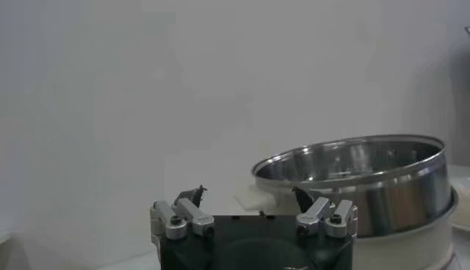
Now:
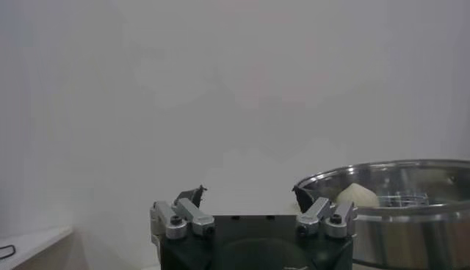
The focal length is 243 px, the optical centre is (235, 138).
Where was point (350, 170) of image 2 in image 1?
[305, 150]
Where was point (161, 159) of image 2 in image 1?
[113, 151]
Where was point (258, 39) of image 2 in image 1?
[212, 21]
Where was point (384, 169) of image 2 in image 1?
[335, 147]
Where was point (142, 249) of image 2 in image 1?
[97, 248]
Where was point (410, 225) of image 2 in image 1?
[356, 194]
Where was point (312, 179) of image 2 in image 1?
[269, 161]
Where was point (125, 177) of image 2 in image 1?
[73, 173]
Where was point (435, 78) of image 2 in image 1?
[378, 62]
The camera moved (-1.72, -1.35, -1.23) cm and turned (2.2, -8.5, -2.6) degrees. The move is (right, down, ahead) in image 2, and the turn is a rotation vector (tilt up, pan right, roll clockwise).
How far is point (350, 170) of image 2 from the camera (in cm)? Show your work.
Same point in image 1: (305, 150)
Lens distortion: small
Without the rotation = (305, 150) rotated by (-2.2, 8.5, 2.6) degrees = (345, 165)
Disparity in x = 345 - 350 = -5 px, too small to triangulate
Depth: about 52.4 cm
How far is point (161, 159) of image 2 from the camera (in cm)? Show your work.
Same point in image 1: (113, 151)
Lens distortion: small
Without the rotation = (113, 151) rotated by (-2.2, 8.5, 2.6) degrees = (154, 155)
Disparity in x = 154 - 161 = -7 px, too small to triangulate
Depth: about 68.8 cm
